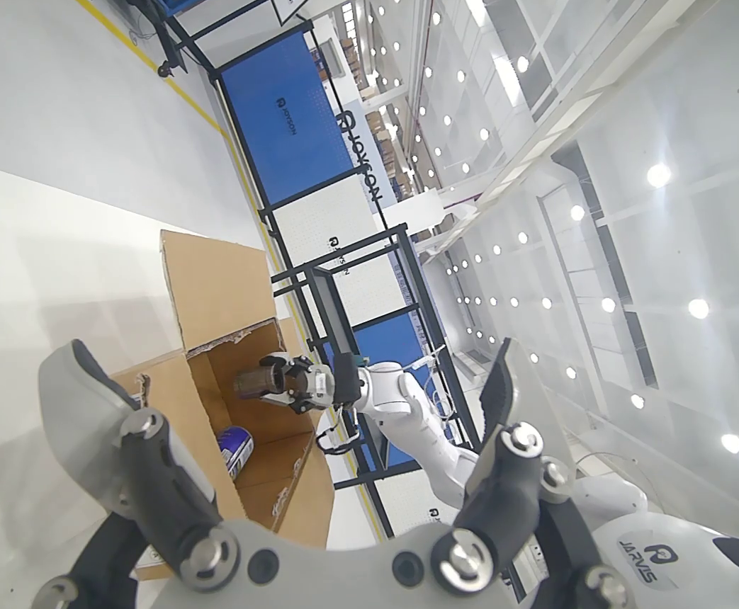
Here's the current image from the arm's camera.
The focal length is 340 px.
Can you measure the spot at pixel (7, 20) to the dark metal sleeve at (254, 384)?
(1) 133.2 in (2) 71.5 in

2

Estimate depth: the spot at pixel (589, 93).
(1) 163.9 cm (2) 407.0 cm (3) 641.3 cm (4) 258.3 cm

2

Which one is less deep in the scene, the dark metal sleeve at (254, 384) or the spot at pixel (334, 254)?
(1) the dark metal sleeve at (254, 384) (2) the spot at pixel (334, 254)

1

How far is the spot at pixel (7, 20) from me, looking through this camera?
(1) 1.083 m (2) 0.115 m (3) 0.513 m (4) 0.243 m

1

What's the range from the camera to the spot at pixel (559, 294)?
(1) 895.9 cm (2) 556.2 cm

2

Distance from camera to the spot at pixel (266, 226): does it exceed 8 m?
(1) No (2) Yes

1

